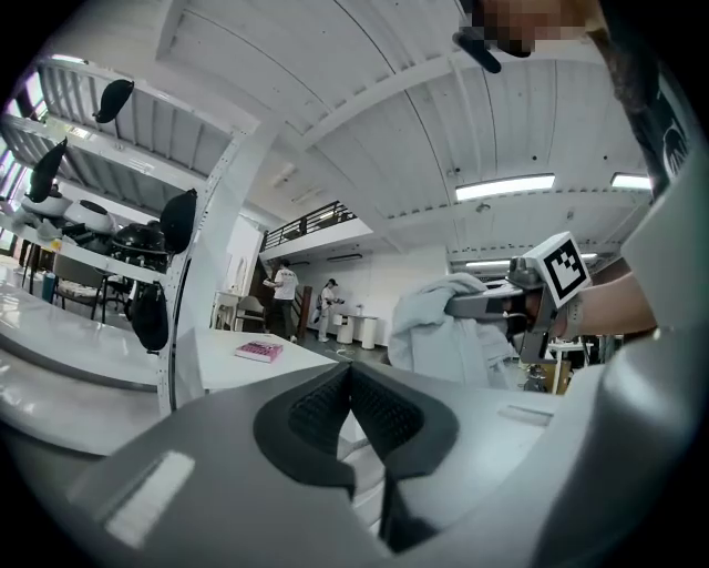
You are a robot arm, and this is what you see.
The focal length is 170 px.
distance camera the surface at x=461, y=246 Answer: about 370 centimeters
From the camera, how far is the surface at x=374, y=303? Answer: about 418 centimeters
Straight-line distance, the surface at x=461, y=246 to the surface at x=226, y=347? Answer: about 467 centimeters
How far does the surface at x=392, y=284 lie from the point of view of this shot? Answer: about 403 centimeters
